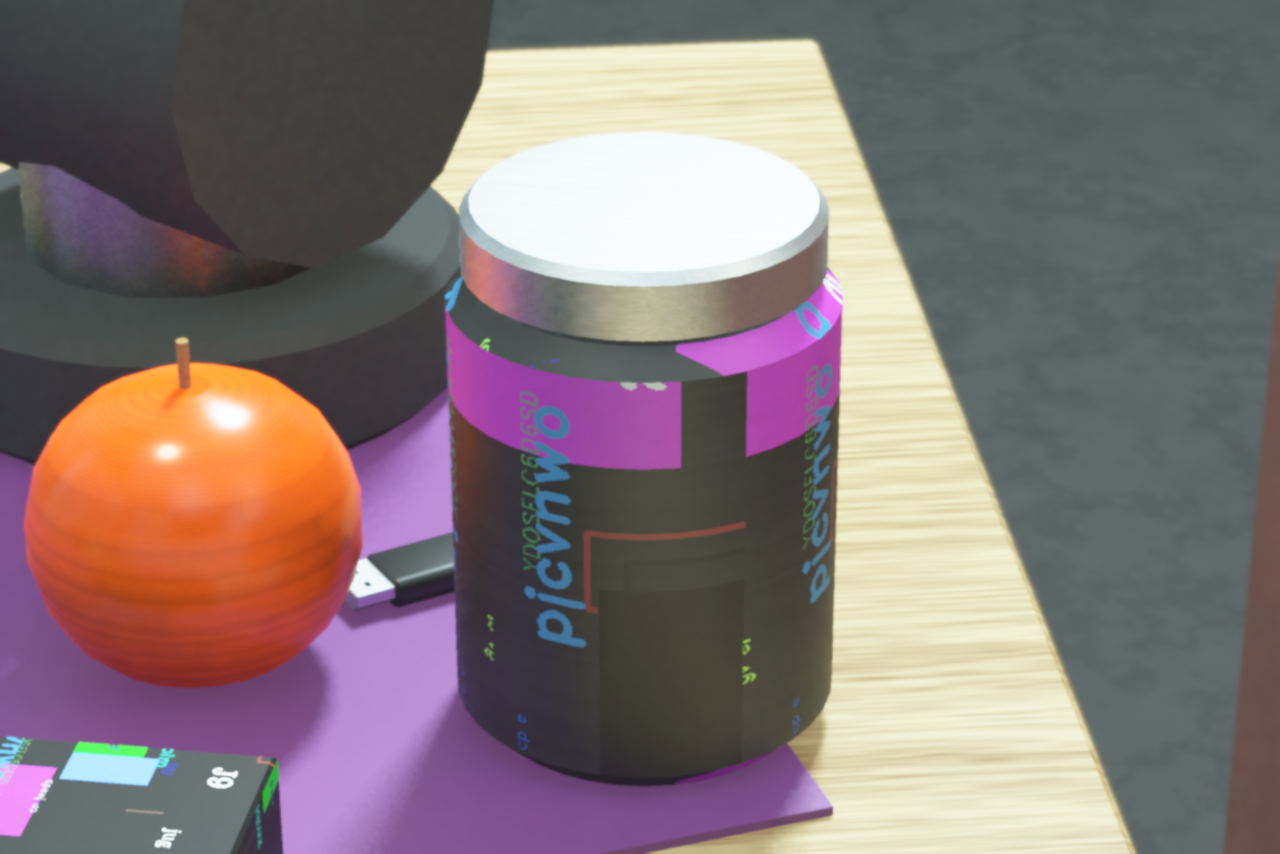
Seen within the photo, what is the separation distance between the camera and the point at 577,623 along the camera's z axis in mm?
634

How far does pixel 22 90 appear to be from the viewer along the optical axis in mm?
750

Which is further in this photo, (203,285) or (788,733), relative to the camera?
(203,285)

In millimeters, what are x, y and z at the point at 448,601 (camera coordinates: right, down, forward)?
(-41, 38, 720)

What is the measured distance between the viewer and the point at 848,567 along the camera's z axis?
73.7cm

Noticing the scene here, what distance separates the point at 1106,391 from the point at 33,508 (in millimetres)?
2065

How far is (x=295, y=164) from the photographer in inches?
29.53

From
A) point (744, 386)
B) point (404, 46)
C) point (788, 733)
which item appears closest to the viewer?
point (744, 386)

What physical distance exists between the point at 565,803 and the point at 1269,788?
0.54m

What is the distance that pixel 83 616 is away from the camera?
2.174 feet

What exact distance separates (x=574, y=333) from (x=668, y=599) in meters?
0.06

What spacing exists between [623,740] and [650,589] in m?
0.03

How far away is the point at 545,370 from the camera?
2.010 feet

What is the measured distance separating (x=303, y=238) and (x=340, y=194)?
0.046 feet

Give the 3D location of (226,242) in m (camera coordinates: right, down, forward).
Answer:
(-0.092, -0.041, 0.746)

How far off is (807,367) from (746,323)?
0.060 feet

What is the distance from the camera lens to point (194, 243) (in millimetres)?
769

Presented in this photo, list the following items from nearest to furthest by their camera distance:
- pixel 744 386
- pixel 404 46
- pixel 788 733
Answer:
pixel 744 386, pixel 788 733, pixel 404 46

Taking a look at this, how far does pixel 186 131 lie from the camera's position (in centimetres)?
72.0

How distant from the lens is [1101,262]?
2.90 m

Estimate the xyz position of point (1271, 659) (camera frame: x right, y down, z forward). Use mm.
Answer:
(212, 78, 1123)

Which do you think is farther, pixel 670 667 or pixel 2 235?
pixel 2 235

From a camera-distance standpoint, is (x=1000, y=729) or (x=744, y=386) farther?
(x=1000, y=729)
